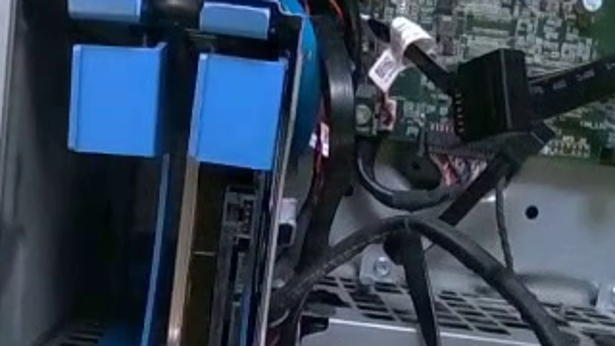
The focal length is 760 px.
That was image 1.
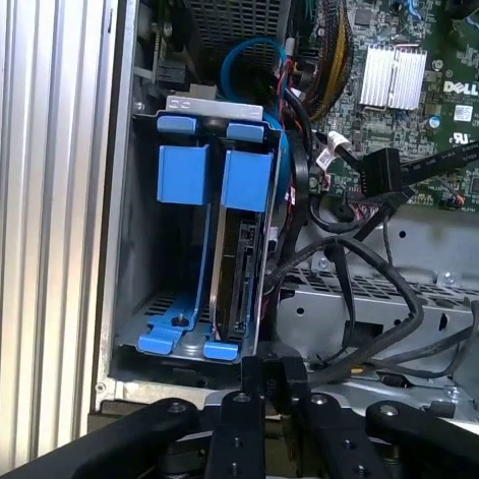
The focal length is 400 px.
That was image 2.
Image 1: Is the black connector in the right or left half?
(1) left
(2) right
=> 2
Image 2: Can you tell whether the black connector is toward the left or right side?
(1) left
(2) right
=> 2
